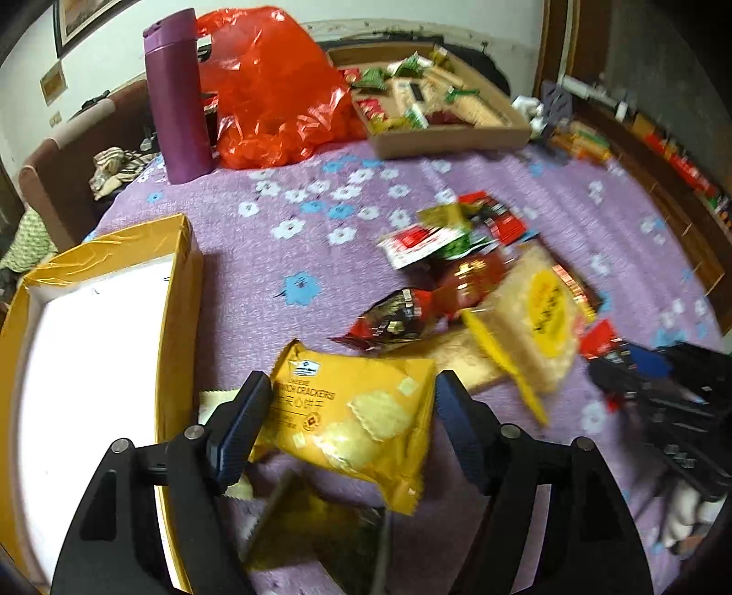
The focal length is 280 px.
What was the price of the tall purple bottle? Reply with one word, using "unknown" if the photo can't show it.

Unknown

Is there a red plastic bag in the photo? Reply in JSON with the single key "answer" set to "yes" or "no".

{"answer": "yes"}

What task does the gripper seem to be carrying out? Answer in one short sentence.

It seems to be picking up packaged snacks from a table.

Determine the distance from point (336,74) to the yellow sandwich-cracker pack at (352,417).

Somewhere around 33.6 cm.

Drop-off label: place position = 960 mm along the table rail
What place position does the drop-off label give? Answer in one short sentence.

The label gives a place position of 960 mm.

